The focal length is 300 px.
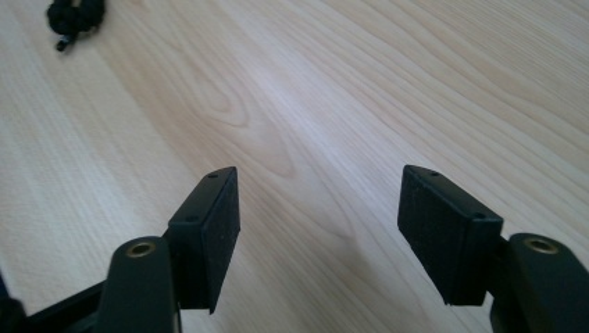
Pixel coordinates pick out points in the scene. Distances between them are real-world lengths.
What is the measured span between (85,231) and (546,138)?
0.228 meters

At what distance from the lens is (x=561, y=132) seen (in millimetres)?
157

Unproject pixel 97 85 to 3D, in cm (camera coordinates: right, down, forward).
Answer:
(-10.8, -4.5, 16.5)

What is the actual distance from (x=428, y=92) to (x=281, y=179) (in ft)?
0.318

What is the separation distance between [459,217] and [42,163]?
176 mm

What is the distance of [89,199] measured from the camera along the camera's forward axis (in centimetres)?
13.7

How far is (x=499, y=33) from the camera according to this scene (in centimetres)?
18.9

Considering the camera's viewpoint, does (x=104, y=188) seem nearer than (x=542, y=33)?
Yes

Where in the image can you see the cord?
[75,18]

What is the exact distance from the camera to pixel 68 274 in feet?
0.404

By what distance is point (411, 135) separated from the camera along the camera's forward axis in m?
0.155

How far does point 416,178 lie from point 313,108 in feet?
0.273

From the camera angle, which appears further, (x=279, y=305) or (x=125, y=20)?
(x=125, y=20)

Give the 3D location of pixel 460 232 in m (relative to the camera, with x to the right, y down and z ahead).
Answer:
(0.038, 0.015, 0.069)

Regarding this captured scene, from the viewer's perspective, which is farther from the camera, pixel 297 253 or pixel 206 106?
pixel 206 106

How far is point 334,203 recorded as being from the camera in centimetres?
13.8

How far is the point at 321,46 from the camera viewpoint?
18.0 cm

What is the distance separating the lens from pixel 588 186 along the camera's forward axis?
0.144m
